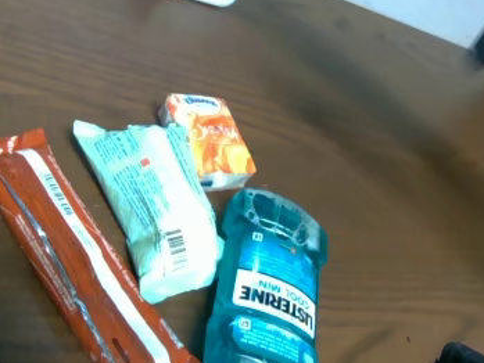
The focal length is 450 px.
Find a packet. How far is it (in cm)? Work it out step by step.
Position in the image: (144, 362)
Edge pixels: (49, 292), (115, 252)
Span in the image = sqrt((115 - 49)**2 + (292 - 252)**2) = 77 px
Actual span ~ 4.2 cm
Depth = focal length * actual span / span in the image = 450 * 4.2 / 77 = 24.5 cm
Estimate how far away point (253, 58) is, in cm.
47.6
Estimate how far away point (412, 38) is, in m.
0.756
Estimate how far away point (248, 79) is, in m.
0.450
